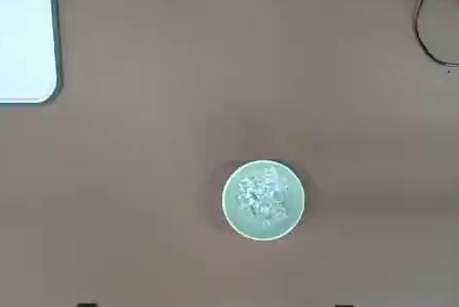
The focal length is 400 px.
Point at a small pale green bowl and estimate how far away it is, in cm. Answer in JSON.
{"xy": [246, 225], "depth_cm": 60.9}
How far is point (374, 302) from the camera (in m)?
0.67
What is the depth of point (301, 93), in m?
0.60
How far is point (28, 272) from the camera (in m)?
0.67
